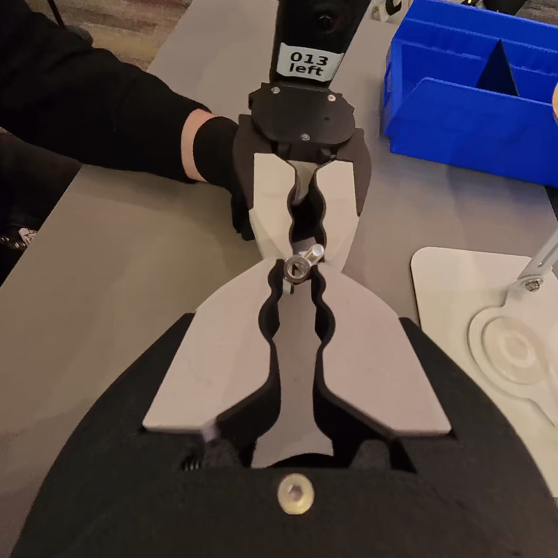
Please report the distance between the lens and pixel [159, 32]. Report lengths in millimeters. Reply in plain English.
Looks like 1932 millimeters.
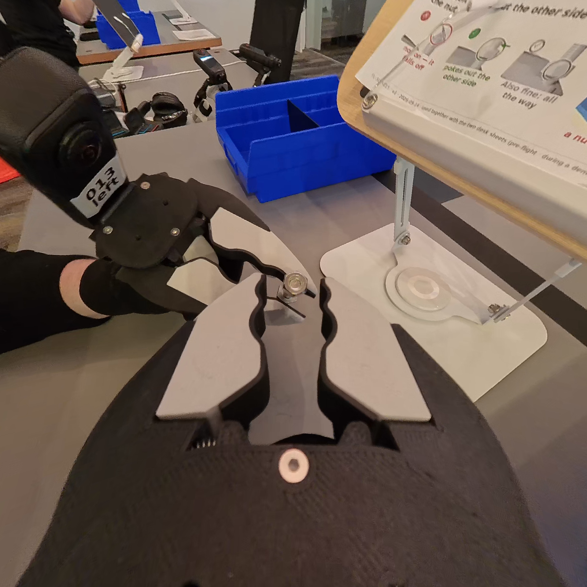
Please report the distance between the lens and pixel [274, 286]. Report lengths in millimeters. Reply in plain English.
Looks like 314 millimeters.
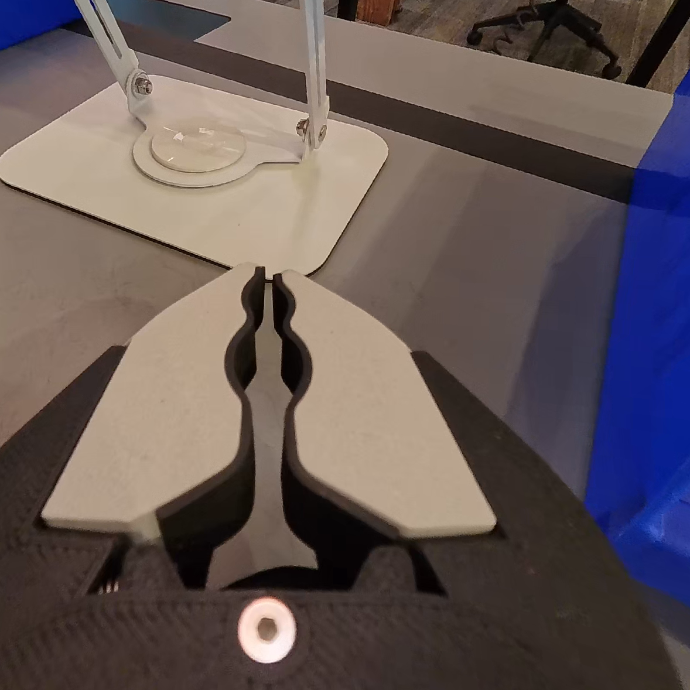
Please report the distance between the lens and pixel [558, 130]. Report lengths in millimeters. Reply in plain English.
Looks like 371 millimeters.
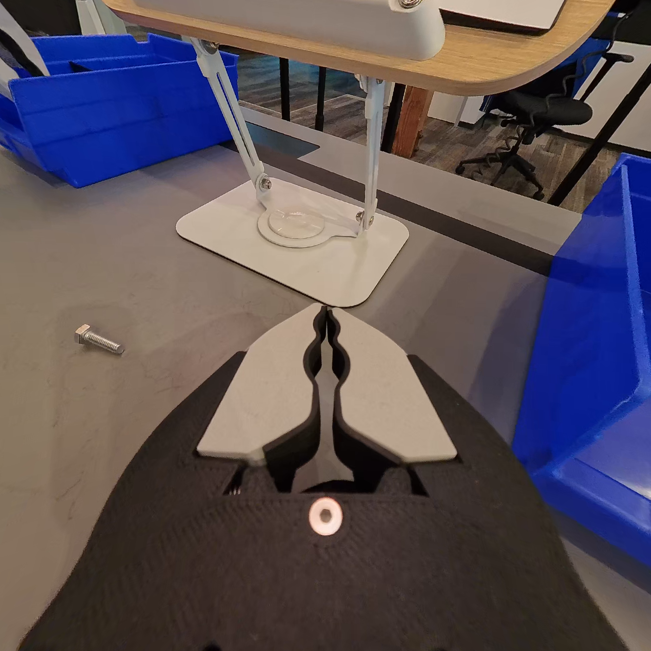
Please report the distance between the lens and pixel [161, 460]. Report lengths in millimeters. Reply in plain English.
Looks like 63 millimeters.
